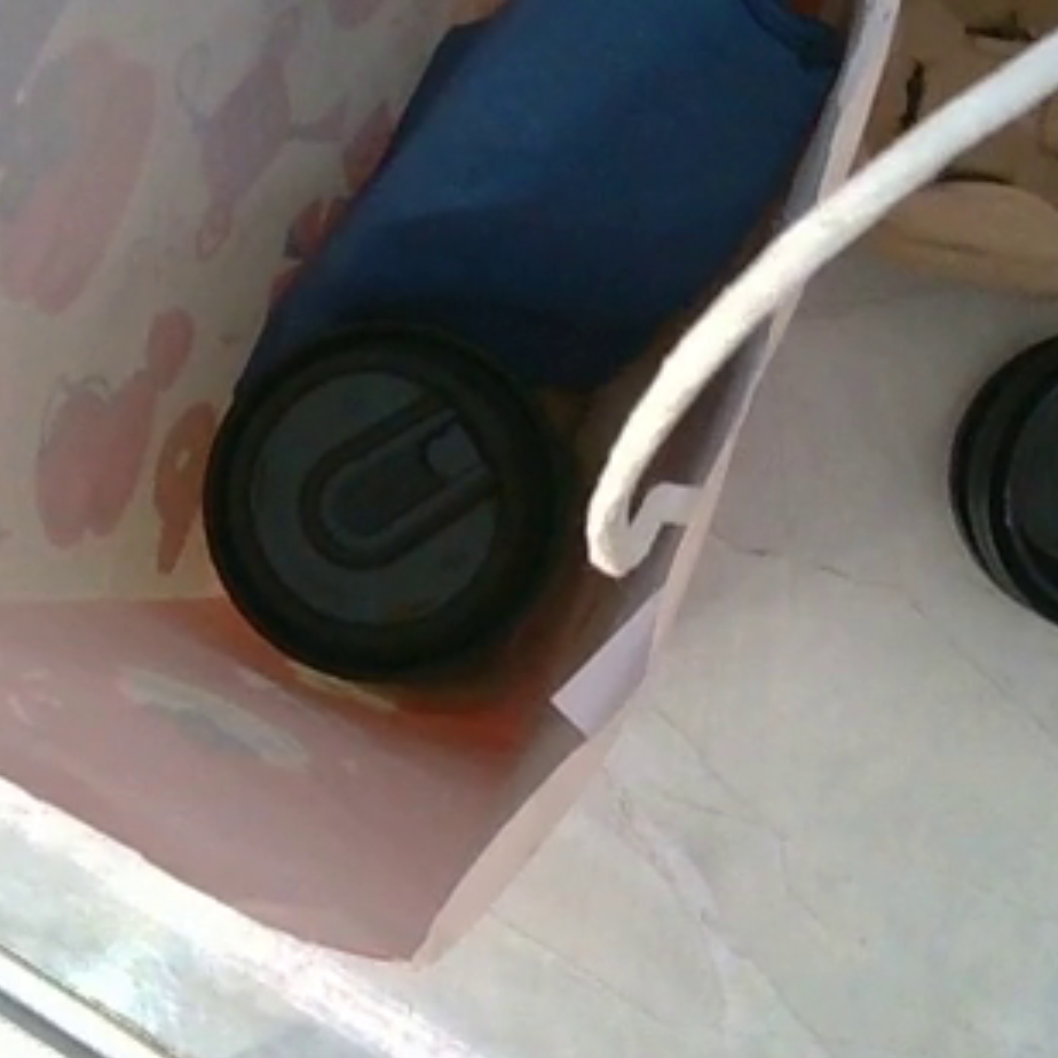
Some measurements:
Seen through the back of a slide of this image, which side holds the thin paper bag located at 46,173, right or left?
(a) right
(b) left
(a)

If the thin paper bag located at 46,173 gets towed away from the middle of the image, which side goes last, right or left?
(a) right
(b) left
(a)

